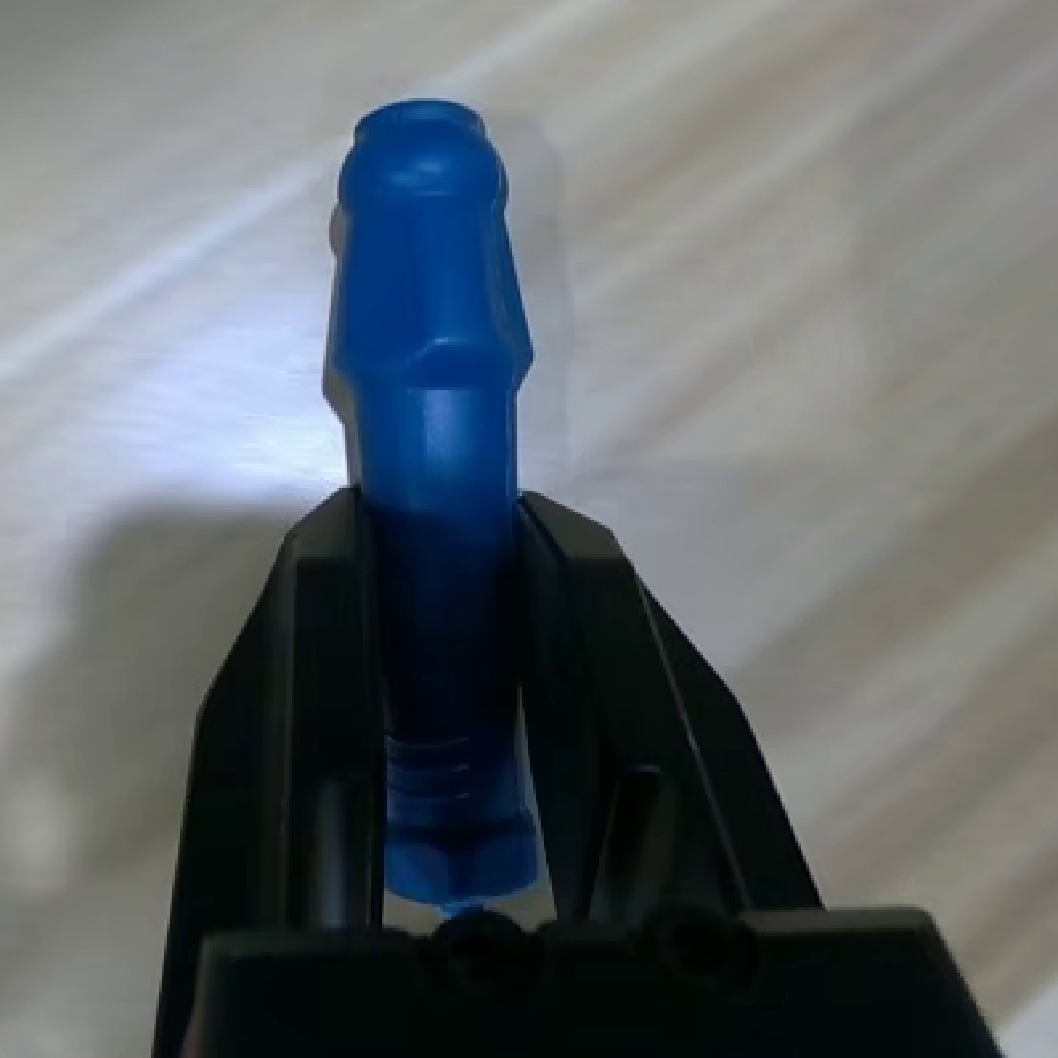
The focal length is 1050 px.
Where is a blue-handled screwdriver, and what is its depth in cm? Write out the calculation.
Pixel: (433, 388)
Opposite edges: (425, 101), (433, 902)
Apparent span = √((433 - 425)² + (902 - 101)²) = 801 px
Real span ≈ 9.6 cm
Distance = focal length · real span / apparent span = 1050 · 9.6 / 801 = 12.6 cm
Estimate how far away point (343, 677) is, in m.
0.10
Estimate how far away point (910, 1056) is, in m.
0.06
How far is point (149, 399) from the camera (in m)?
0.14
